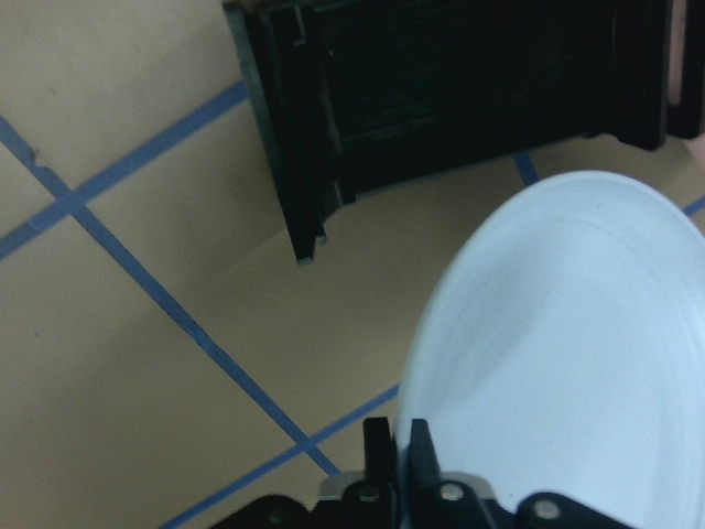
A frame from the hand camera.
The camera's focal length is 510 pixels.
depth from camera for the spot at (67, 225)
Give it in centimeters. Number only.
28.7

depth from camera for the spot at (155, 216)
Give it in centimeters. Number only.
29.5

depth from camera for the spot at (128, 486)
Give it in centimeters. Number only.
37.5

